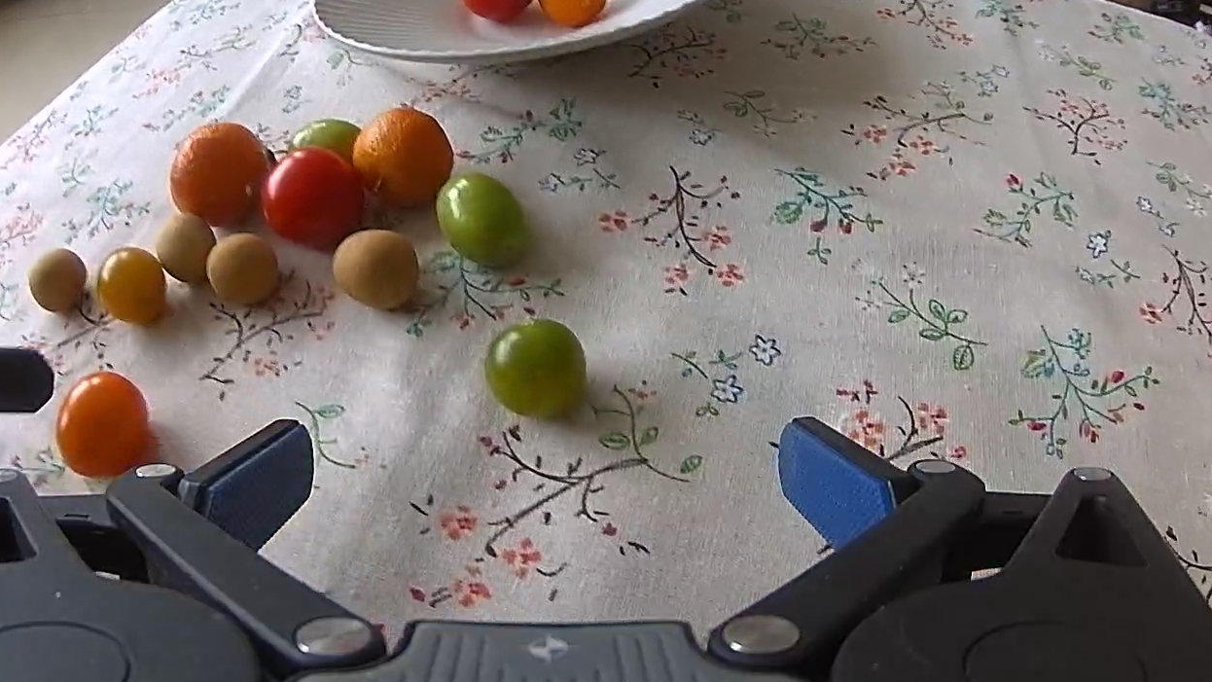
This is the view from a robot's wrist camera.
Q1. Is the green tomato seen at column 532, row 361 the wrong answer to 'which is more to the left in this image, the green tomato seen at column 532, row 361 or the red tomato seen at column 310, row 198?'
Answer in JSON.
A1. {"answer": "yes"}

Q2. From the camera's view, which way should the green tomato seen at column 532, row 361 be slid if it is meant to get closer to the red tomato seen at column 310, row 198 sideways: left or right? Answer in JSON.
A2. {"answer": "left"}

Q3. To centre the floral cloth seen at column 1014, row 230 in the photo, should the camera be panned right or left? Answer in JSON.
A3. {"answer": "right"}

